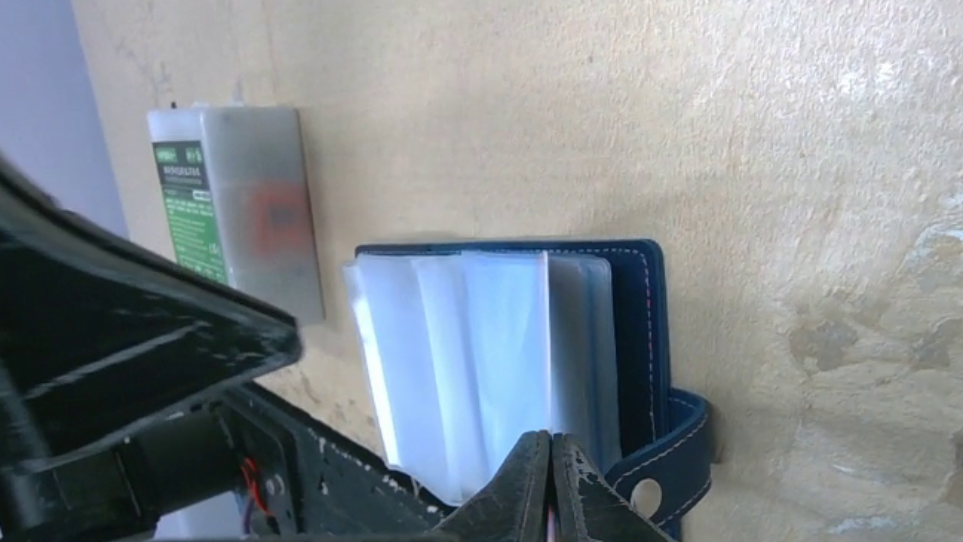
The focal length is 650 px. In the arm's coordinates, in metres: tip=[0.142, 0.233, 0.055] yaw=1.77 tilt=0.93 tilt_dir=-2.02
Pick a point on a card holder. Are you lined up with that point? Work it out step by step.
Card holder: at (647, 392)
Going straight down, the gripper lands at: (666, 406)
Offset right in the picture ≈ -0.005 m
Offset up in the picture ≈ 0.003 m
Picture right, in the arm's axes = (cos(yaw), sin(yaw)) = (cos(1.77), sin(1.77)) = (-0.198, 0.980)
Picture up, in the arm's axes = (-sin(yaw), cos(yaw)) = (-0.980, -0.198)
Move = offset right × picture right + offset up × picture up = -0.005 × (-0.198, 0.980) + 0.003 × (-0.980, -0.198) = (-0.002, -0.005) m
Target = tip + move = (0.142, 0.233) + (-0.002, -0.005) = (0.140, 0.228) m
Distance to move = √((-0.002)² + (-0.005)²) = 0.005 m
Lined up (within 0.02 m)? 0.005 < 0.02, so yes
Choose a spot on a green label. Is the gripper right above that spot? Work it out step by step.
Green label: at (180, 155)
Going straight down, the gripper lands at: (666, 406)
Offset right in the picture ≈ -0.251 m
Offset up in the picture ≈ 0.063 m
Picture right, in the arm's axes = (cos(yaw), sin(yaw)) = (cos(1.77), sin(1.77)) = (-0.198, 0.980)
Picture up, in the arm's axes = (-sin(yaw), cos(yaw)) = (-0.980, -0.198)
Move = offset right × picture right + offset up × picture up = -0.251 × (-0.198, 0.980) + 0.063 × (-0.980, -0.198) = (-0.012, -0.258) m
Target = tip + move = (0.142, 0.233) + (-0.012, -0.258) = (0.130, -0.025) m
Distance to move = √((-0.012)² + (-0.258)²) = 0.258 m
Lined up (within 0.02 m)? 0.258 ≥ 0.02, so no
